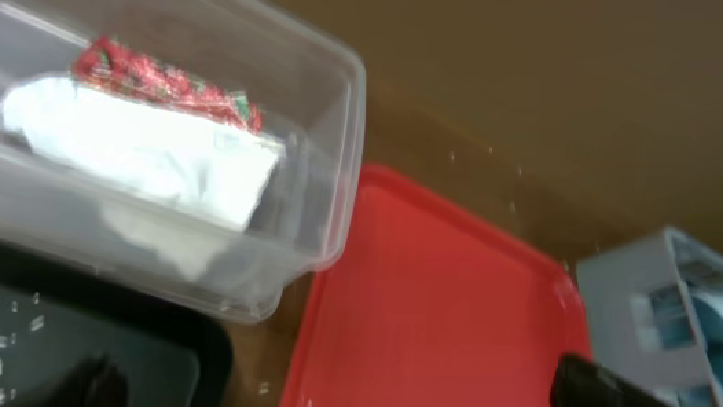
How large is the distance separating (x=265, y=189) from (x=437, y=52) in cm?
26.5

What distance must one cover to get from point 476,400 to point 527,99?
1.137 feet

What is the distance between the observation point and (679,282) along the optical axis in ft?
1.423

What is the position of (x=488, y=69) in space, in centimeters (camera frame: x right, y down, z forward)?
(14.2, -15.0, 51.1)

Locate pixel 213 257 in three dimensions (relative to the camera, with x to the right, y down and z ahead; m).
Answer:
(-0.079, 0.029, 0.233)

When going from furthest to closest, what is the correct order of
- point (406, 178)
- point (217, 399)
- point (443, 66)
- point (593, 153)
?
point (593, 153) > point (443, 66) > point (406, 178) > point (217, 399)

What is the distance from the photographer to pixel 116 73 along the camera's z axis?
0.317 meters

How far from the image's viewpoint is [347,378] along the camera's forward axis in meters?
0.315

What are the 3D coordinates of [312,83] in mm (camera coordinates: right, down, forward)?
(-39, -96, 357)

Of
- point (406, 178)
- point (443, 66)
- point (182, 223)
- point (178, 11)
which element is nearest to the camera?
point (182, 223)

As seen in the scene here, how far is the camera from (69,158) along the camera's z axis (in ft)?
0.885

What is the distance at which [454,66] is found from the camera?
0.513 m

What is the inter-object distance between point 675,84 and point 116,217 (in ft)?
1.850

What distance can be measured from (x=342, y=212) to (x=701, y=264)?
0.474 metres

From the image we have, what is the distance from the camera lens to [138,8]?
306mm

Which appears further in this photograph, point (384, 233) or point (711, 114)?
point (711, 114)

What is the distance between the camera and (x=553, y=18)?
462 mm

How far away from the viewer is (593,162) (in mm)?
602

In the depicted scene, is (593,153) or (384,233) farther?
(593,153)

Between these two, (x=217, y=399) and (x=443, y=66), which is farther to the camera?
(x=443, y=66)

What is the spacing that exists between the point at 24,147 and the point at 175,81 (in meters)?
0.113

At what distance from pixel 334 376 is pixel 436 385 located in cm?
9.1

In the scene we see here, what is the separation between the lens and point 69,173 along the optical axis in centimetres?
19.1
